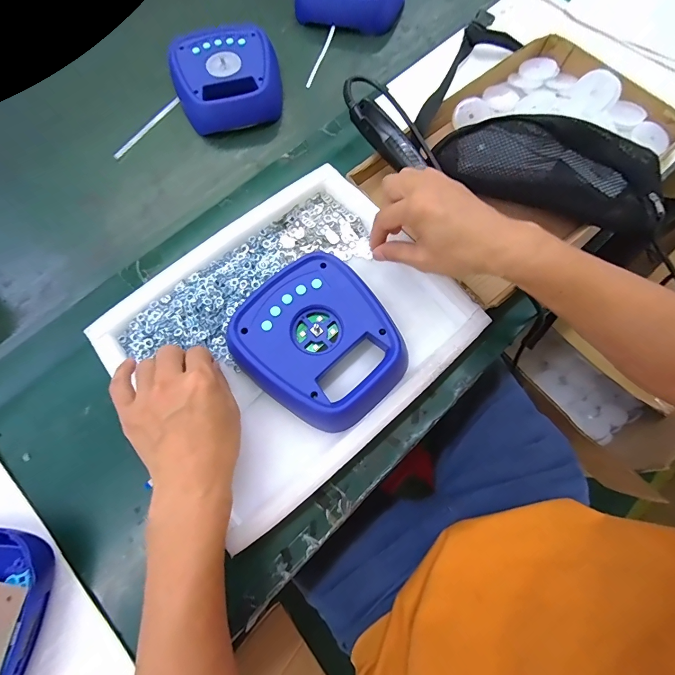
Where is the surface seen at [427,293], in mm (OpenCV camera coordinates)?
(108, -53, 434)

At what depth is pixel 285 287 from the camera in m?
0.392

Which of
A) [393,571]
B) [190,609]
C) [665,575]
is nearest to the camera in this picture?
[190,609]

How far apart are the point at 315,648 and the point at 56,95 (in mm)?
1123

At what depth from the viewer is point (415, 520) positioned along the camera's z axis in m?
0.520

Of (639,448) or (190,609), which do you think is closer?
(190,609)

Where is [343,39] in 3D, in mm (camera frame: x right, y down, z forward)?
(11, -515, 621)

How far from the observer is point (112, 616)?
13.62 inches

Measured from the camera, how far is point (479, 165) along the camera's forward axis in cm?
48.8

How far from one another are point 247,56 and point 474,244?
482mm

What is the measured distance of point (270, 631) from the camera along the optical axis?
738 millimetres

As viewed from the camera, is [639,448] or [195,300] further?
[639,448]

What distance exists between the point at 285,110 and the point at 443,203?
38.1 centimetres

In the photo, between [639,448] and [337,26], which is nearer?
[337,26]

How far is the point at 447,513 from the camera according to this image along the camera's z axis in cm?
51.3

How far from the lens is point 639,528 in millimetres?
378

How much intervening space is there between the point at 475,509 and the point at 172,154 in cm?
68.2

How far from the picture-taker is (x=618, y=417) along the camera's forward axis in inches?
35.77

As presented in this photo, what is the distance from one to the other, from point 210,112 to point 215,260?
0.254 m

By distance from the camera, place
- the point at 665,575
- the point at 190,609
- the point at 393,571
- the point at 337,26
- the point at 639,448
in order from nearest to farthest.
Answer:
the point at 190,609, the point at 665,575, the point at 393,571, the point at 337,26, the point at 639,448

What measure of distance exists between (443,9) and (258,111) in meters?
0.401

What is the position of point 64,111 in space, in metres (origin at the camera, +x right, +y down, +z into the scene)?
(-0.405, -0.335, 0.534)

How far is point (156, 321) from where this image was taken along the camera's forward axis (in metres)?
0.402
